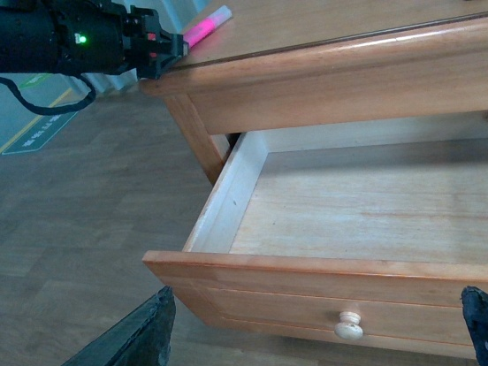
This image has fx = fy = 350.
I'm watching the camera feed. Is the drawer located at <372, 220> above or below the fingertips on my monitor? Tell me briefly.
In the camera image, the drawer located at <372, 220> is above the fingertips.
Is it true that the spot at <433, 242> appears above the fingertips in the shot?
Yes.
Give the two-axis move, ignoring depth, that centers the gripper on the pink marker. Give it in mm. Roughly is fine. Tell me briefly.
You'd go 108 millimetres left and 51 millimetres up.
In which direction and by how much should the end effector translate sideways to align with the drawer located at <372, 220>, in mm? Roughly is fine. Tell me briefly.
97 millimetres right or so.
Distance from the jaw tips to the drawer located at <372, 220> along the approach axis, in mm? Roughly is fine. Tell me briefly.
Approx. 285 millimetres.
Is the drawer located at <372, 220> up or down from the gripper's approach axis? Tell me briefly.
Move down.
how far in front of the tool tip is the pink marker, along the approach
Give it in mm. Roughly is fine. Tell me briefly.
Roughly 377 millimetres.
